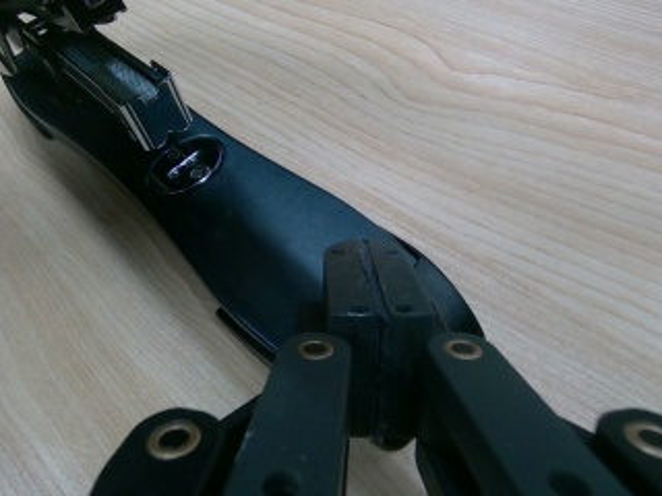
**Question:** Identify whichever of the point at column 491, row 275 and the point at column 632, row 104 lies farther from the camera.
**Answer:** The more distant is the point at column 632, row 104.

**Question:** Guess how far the point at column 588, row 377 is from the lens.
**Answer:** Somewhere near 0.113 metres.

**Question:** Distance of the point at column 201, row 69 from the lens?
**Answer:** Around 0.212 metres.

**Question:** Determine the distance from the point at column 646, row 360 to the point at column 365, row 432.
**Answer:** 0.082 metres or so.

**Question:** Which one's further back, the point at column 197, row 195 or the point at column 365, row 432?
**Answer:** The point at column 197, row 195 is deeper.

